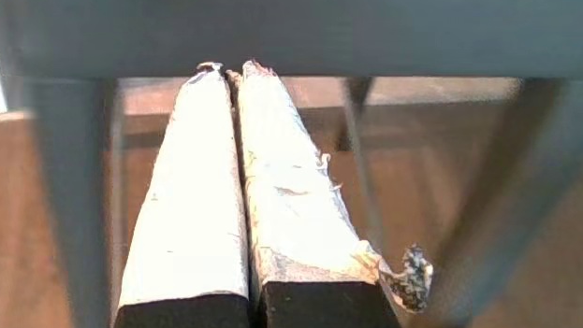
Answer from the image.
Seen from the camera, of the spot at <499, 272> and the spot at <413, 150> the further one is the spot at <413, 150>.
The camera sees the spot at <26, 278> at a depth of 31 in.
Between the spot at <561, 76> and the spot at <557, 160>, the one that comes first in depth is the spot at <561, 76>.
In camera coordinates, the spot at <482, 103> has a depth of 46 in.
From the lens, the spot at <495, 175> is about 19 in away.
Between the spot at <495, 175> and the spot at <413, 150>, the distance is 23 in.
